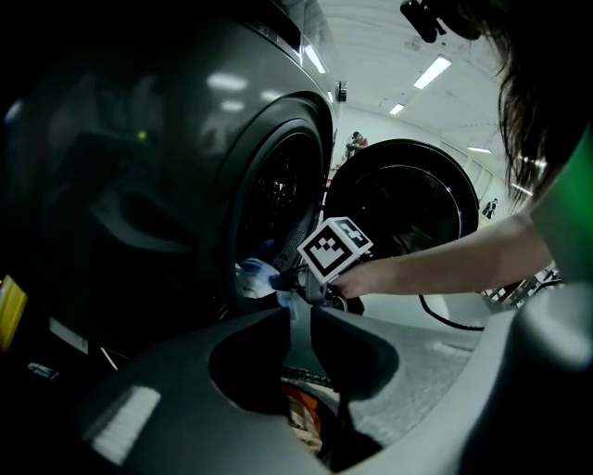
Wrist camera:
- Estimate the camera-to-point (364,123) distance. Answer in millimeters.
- 3678 mm
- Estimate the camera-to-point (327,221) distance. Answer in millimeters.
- 184 mm
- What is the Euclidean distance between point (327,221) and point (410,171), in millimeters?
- 277 mm
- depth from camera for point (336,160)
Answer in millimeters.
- 4267 mm
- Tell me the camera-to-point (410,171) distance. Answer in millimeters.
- 258 mm
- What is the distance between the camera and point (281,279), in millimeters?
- 246 mm
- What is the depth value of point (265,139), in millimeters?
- 112 mm
